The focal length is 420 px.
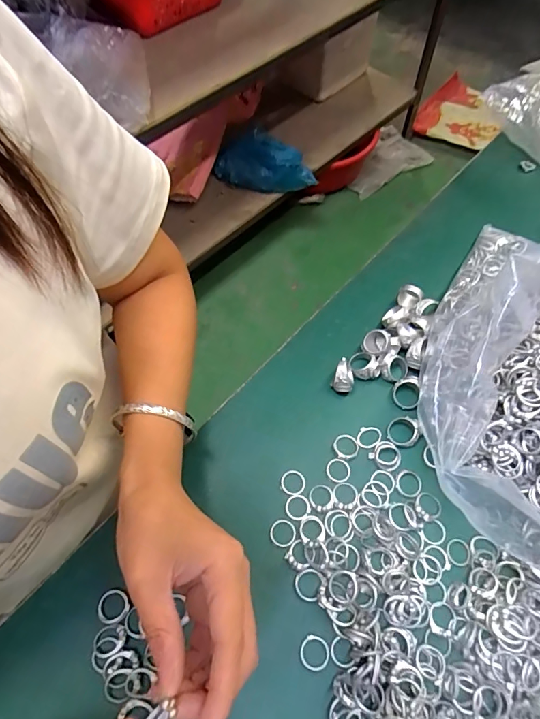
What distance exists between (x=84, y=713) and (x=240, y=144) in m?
1.270

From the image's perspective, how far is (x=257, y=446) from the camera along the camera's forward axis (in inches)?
14.61

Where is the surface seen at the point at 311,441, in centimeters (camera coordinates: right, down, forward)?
(3.7, 7.2, 37.2)

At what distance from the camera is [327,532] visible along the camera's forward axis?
333 mm

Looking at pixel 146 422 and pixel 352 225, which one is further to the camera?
pixel 352 225

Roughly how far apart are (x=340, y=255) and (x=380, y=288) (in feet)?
2.991

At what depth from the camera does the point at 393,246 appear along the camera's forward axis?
0.483 meters

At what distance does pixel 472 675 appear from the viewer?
11.46 inches

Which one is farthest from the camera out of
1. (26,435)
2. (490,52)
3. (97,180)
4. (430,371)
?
(490,52)

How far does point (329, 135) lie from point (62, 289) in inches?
49.89

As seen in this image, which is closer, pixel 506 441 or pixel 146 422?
pixel 146 422

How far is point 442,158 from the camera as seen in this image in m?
1.521

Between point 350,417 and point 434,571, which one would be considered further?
point 350,417

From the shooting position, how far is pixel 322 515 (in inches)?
13.45

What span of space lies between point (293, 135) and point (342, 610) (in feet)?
4.430

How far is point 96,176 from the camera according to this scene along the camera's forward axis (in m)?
0.262

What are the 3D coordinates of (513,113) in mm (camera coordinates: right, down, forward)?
(299, -303, 520)

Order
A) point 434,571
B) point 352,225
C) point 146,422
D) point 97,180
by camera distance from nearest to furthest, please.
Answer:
point 97,180 → point 146,422 → point 434,571 → point 352,225

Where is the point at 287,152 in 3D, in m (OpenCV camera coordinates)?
(0.047, -0.558, 1.139)

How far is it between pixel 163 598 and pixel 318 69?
1.417m

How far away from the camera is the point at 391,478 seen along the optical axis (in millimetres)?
357

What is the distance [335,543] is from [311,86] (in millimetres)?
1414

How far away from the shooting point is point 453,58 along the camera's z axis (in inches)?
62.76
